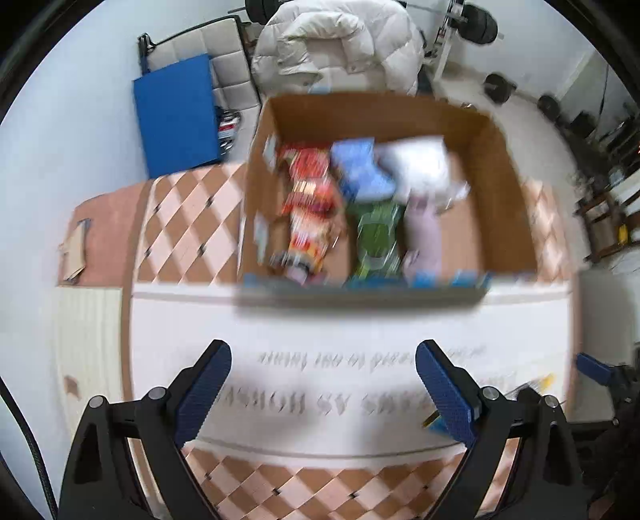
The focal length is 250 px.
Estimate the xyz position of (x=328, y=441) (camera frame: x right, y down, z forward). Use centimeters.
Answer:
(1.1, 24.2, 28.7)

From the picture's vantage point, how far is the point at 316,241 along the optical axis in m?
0.283

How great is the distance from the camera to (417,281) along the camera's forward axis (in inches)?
8.42

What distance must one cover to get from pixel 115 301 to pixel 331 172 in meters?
0.455

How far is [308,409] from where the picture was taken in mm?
299

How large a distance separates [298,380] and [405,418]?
0.164m

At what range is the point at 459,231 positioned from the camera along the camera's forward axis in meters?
0.333

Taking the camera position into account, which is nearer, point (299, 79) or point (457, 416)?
point (457, 416)

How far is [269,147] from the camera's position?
0.982ft

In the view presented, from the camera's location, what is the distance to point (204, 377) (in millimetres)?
82

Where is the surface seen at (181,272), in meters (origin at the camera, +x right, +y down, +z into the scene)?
(-0.221, 0.002, 0.346)

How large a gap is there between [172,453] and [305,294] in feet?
0.947

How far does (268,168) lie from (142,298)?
304mm

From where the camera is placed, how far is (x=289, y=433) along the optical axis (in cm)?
29.2

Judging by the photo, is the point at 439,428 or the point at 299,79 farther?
the point at 299,79

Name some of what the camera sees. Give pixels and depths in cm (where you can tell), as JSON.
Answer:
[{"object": "white soft pack", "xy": [416, 164], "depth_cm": 29.1}, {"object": "rolled lilac cloth", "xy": [424, 236], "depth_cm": 28.6}, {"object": "blue pack", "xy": [360, 168], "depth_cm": 31.2}, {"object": "green pack", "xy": [376, 236], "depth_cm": 28.7}, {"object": "cardboard box", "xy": [504, 192], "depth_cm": 26.3}, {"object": "chair", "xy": [231, 65]}]

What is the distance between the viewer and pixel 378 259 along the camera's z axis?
282mm

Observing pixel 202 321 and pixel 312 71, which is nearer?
pixel 202 321
